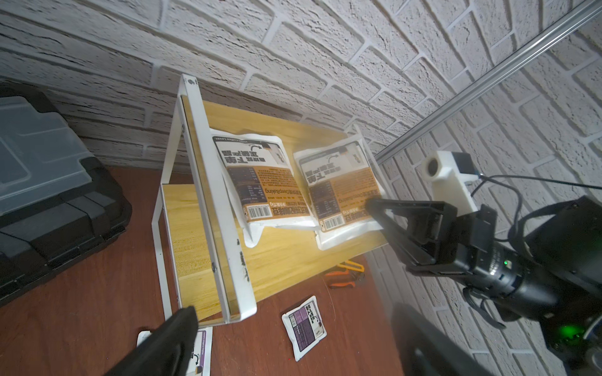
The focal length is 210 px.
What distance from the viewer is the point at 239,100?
0.424 meters

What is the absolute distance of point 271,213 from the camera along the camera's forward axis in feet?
0.599

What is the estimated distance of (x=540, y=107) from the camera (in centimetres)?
50.5

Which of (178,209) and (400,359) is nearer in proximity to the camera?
(400,359)

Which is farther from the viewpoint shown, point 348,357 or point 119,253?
point 348,357

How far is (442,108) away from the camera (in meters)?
0.641

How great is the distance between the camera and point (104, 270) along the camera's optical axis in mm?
371

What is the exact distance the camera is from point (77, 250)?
28.5 centimetres

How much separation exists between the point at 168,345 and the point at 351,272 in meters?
0.711

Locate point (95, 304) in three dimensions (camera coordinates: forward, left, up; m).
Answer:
(0.347, 0.332, -0.172)

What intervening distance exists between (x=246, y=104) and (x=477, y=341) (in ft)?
2.771

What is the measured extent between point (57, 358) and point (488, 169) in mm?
957

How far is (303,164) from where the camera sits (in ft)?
0.831

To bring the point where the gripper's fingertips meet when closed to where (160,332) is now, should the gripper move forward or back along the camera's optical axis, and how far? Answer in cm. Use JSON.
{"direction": "back", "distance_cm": 2.1}

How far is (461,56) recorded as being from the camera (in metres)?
0.484

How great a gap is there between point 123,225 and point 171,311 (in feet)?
0.593

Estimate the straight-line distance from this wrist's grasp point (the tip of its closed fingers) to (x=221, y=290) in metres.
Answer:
0.086

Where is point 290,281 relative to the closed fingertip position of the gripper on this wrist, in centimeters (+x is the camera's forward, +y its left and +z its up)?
(10.0, 0.6, -2.6)

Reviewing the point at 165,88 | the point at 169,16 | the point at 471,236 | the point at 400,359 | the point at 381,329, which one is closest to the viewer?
the point at 400,359

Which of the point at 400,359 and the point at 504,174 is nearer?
the point at 400,359

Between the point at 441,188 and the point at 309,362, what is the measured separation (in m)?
0.488

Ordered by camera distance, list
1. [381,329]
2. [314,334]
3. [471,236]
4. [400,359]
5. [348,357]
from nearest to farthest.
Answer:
1. [400,359]
2. [471,236]
3. [314,334]
4. [348,357]
5. [381,329]

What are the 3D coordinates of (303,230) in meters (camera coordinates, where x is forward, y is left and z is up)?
(0.214, -0.007, -0.036)

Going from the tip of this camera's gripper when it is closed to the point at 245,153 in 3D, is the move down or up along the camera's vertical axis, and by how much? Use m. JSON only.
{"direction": "up", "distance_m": 0.087}

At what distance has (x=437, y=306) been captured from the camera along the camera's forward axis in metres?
0.663

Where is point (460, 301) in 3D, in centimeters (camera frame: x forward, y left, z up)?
(62.0, -48.3, -29.9)

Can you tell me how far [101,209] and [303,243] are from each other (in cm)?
26.7
